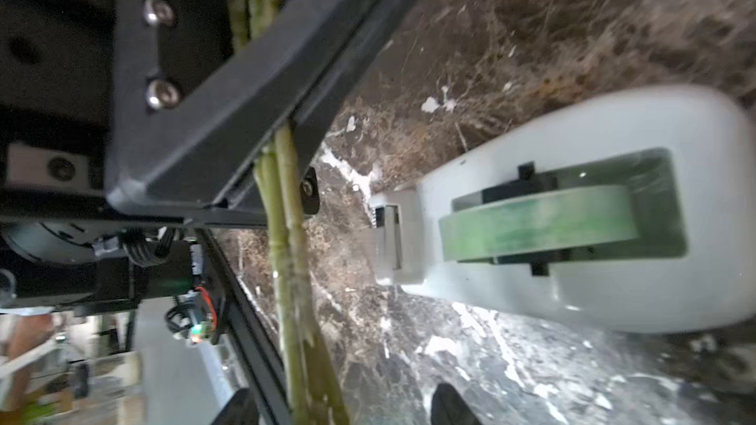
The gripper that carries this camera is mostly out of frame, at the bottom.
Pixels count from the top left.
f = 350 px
If I want the fingers aimed exactly at the stems @ (286,220), how do I shift them without going forward? Give it in centimeters. Format: JSON Use signs: + is right and down. -> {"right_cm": -1.4, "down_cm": -4.9}
Give the end-effector-frame move to the grey tape dispenser @ (603,220), all three parts. Give it in centimeters. Format: JSON Count right and down and forward as positive. -> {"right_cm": 5.7, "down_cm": -5.1, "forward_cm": 0.6}
what depth is the stems @ (286,220) at
Give it in centimeters. Format: JSON -> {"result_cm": 8.0}
